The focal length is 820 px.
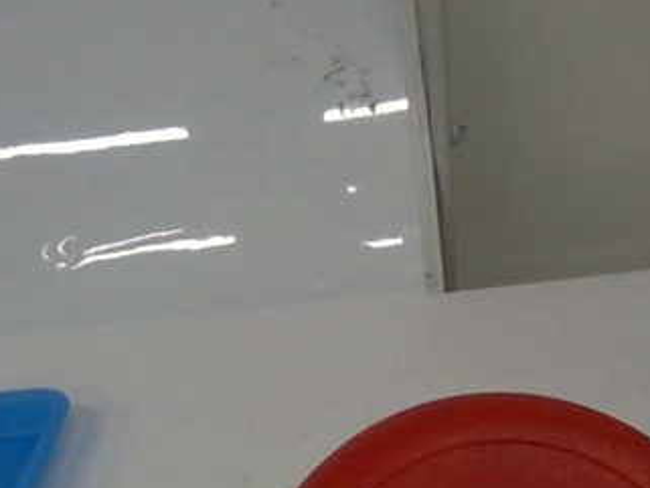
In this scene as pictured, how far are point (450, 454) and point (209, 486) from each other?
55.4 centimetres

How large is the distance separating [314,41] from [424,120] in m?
0.129

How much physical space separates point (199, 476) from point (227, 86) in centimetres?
39.1

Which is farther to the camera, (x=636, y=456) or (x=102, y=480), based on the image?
(x=102, y=480)

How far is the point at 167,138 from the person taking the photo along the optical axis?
82.0 cm

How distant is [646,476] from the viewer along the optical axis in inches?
2.51

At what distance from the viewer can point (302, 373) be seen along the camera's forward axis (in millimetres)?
707

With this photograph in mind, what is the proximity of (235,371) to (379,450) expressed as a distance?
66.7 centimetres

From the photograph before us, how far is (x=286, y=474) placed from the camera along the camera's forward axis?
23.20 inches

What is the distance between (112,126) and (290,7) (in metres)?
0.205

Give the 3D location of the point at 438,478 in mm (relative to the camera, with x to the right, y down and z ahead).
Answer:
(9, 19, 66)

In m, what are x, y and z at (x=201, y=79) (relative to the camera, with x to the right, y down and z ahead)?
(-0.117, -0.155, 0.816)

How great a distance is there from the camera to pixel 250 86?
2.684 feet

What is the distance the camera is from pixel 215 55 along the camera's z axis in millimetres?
815

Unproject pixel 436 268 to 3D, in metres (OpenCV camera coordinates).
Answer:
(0.112, 0.024, 0.824)

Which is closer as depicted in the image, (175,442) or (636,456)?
(636,456)

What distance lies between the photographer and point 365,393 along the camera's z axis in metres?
0.672

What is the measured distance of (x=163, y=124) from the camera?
2.685ft

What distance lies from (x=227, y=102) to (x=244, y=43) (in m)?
0.057

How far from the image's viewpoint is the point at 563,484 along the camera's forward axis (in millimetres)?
65

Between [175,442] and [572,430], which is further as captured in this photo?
[175,442]
